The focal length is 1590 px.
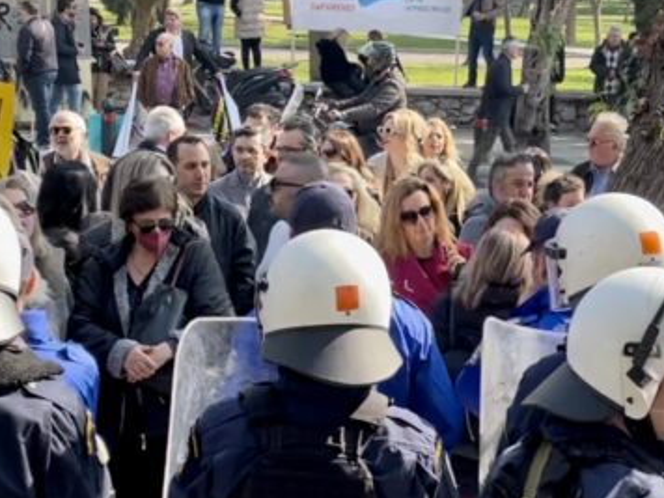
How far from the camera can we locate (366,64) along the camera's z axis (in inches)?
507

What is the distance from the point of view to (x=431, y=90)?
23.7m

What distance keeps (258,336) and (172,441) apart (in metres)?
0.33

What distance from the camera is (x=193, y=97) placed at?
16537mm

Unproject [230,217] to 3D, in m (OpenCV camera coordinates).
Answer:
(-0.40, -0.13, 6.33)

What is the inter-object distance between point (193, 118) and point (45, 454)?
15.6 meters

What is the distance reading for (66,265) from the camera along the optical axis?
574 cm

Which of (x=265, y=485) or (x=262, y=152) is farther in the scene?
(x=262, y=152)

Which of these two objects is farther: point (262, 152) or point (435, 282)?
point (262, 152)

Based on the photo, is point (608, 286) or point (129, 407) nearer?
point (608, 286)

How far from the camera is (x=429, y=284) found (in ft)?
19.0

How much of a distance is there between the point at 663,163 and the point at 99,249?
2998mm

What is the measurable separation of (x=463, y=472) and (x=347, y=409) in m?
1.70

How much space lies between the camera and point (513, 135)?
1778cm

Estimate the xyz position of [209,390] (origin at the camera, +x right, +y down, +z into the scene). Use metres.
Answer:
(-0.30, 0.35, 3.96)

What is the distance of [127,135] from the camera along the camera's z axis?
39.6 feet

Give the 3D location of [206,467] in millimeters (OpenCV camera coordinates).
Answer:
(-259, 448, 3286)

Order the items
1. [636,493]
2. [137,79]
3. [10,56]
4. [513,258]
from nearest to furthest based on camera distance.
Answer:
1. [636,493]
2. [513,258]
3. [137,79]
4. [10,56]

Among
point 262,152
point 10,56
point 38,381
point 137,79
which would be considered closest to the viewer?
point 38,381

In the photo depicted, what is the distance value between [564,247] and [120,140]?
816cm

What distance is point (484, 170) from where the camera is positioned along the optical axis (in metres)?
17.7

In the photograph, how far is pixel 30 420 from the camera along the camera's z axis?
11.0 feet

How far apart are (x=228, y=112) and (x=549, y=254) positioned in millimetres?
9430
